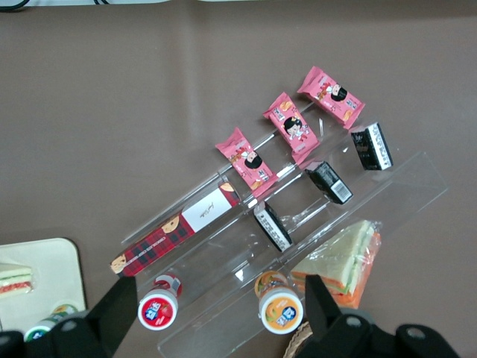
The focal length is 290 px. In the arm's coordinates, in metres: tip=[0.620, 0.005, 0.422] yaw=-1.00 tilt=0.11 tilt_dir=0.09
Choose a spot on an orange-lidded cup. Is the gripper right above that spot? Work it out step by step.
Orange-lidded cup: at (281, 309)
Where the gripper would land: (227, 205)
Offset right in the image ≈ 0.065 m
Offset up in the image ≈ -0.119 m
Image right, in the arm's axes = (cos(yaw), sin(yaw)) = (cos(-1.00), sin(-1.00)) = (0.540, -0.841)
Image up, in the arm's axes = (-sin(yaw), cos(yaw)) = (0.841, 0.540)
Move = offset right × image right + offset up × image up = 0.065 × (0.540, -0.841) + (-0.119) × (0.841, 0.540) = (-0.065, -0.119) m
New position = tip + move = (0.620, 0.005) + (-0.065, -0.119) = (0.555, -0.114) m
Length of the move = √((-0.065)² + (-0.119)²) = 0.136 m
Lined up (within 0.02 m)? 0.136 ≥ 0.02, so no
